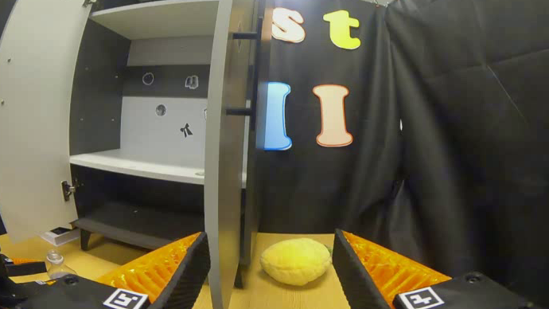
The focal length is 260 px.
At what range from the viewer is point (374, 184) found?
39.74 inches

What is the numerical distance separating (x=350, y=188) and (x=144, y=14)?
1013 millimetres

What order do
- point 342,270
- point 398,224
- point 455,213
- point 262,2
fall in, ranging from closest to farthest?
point 342,270
point 262,2
point 455,213
point 398,224

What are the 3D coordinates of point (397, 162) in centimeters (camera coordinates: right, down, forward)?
(52.1, 5.1, 99.1)

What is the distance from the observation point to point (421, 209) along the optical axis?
2.778 ft

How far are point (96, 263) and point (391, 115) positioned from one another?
1.26 meters

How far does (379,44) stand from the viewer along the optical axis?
101.2cm

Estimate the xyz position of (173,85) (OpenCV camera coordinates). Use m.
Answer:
(-0.335, -0.251, 0.759)

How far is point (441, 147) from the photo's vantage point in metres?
0.75

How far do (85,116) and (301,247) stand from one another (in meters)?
0.73

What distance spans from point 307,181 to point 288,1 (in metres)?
0.92

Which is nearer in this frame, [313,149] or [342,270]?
[342,270]

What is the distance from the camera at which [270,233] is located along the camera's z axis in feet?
3.29

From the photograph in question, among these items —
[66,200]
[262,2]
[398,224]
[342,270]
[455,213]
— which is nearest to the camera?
[342,270]

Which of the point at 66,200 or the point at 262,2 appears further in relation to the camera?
the point at 66,200

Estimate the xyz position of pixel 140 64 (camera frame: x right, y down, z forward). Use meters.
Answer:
(-0.468, -0.341, 0.740)

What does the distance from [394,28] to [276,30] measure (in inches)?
22.56

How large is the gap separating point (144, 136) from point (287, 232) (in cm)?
70.2

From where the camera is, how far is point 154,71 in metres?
0.75

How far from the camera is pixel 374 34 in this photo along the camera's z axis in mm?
1029

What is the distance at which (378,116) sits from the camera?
100.4 cm

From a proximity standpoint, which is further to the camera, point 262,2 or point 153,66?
point 153,66

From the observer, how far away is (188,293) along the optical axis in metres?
0.11
